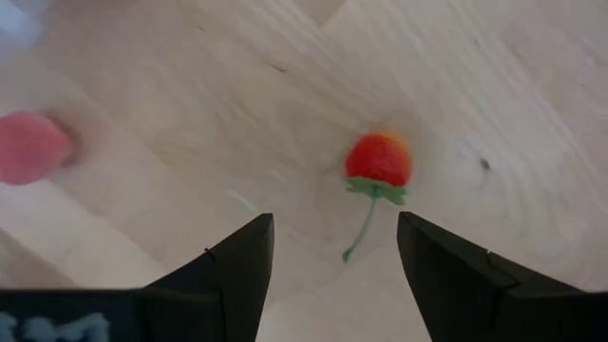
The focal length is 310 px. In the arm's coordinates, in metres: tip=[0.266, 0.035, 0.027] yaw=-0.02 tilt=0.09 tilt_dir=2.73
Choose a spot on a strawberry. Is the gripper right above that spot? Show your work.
Strawberry: at (378, 160)
Spot straight below the gripper: (334, 186)
Offset right in the image ≈ 0.017 m
Offset up in the image ≈ 0.017 m
Image right, in the arm's axes = (cos(yaw), sin(yaw)) = (cos(-0.02), sin(-0.02)) = (1.000, -0.020)
Image up, in the arm's axes = (-sin(yaw), cos(yaw)) = (0.020, 1.000)
Move = offset right · image right + offset up · image up = 0.017 · (1.000, -0.020) + 0.017 · (0.020, 1.000) = (0.017, 0.017) m
New position = tip + move = (0.266, 0.035) + (0.017, 0.017) = (0.283, 0.052) m
Distance to move = √(0.017² + 0.017²) = 0.024 m
Lined up (within 0.02 m)? 0.024 ≥ 0.02, so no
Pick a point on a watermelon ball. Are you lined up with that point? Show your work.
Watermelon ball: at (36, 148)
Spot straight below the gripper: (334, 186)
Offset right in the image ≈ -0.129 m
Offset up in the image ≈ 0.020 m
Image right, in the arm's axes = (cos(yaw), sin(yaw)) = (cos(-0.02), sin(-0.02)) = (1.000, -0.020)
Image up, in the arm's axes = (-sin(yaw), cos(yaw)) = (0.020, 1.000)
Move = offset right · image right + offset up · image up = -0.129 · (1.000, -0.020) + 0.020 · (0.020, 1.000) = (-0.129, 0.023) m
New position = tip + move = (0.266, 0.035) + (-0.129, 0.023) = (0.137, 0.058) m
Distance to move = √((-0.129)² + 0.023²) = 0.131 m
Lined up (within 0.02 m)? 0.131 ≥ 0.02, so no
